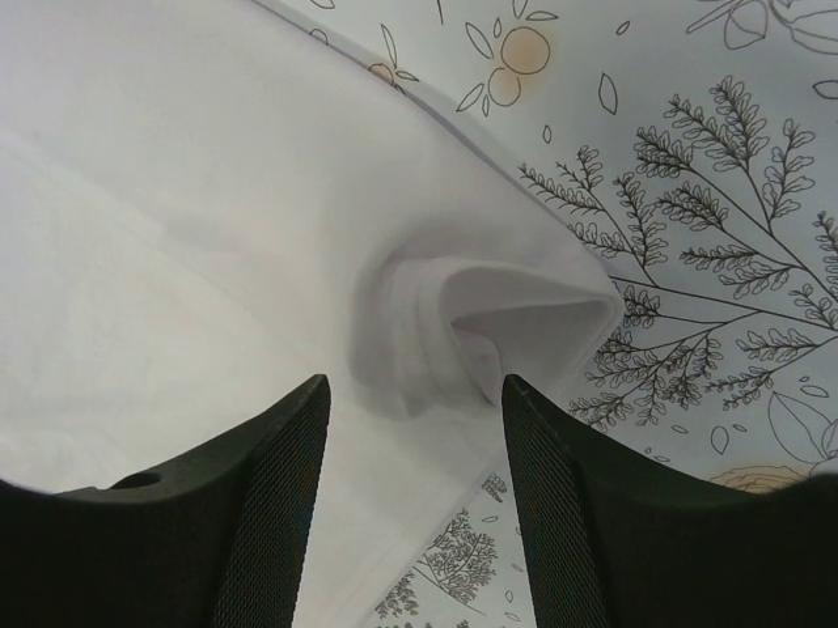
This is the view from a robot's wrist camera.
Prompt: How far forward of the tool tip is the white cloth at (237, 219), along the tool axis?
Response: 68mm

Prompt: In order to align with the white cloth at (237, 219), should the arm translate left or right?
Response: left

